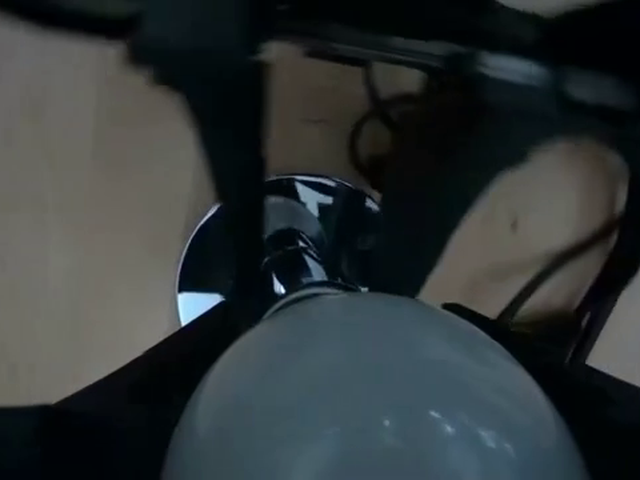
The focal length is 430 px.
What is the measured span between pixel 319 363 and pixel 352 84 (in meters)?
0.151

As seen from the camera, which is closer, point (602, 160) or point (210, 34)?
point (210, 34)

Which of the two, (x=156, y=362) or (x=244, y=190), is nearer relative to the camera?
(x=156, y=362)

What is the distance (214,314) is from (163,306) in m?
0.112

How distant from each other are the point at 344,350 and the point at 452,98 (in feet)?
0.273

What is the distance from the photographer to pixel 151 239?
19.0 centimetres

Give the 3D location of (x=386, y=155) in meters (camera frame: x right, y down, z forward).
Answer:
(0.029, -0.037, 0.192)

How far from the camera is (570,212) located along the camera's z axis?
0.208m

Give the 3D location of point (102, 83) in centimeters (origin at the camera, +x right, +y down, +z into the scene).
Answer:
(-9.0, -6.5, 17.5)

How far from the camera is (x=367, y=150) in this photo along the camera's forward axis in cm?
19.2

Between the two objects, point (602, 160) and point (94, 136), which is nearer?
point (94, 136)

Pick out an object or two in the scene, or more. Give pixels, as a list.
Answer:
- socket [298, 254]

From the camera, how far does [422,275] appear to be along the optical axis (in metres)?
0.131

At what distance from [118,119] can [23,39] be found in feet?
0.153

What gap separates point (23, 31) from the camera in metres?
0.167

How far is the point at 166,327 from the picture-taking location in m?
0.197

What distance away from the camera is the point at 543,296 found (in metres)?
0.214

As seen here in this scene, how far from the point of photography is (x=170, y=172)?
0.609ft
